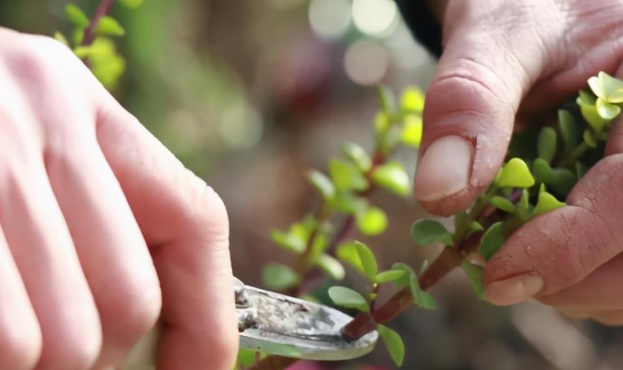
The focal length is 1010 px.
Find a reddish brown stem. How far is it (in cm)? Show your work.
Position in the image: (405, 293)
Opposite edges: (348, 337), (481, 235)
Span in pixels = √((481 - 348)² + (337 - 235)²) = 168 px
Real span ≈ 4.2 cm
Distance from the camera = focal length · real span / span in pixels = 1010 · 4.2 / 168 = 25.2 cm
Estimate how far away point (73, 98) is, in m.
0.21
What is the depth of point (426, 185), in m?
0.26
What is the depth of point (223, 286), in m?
0.21
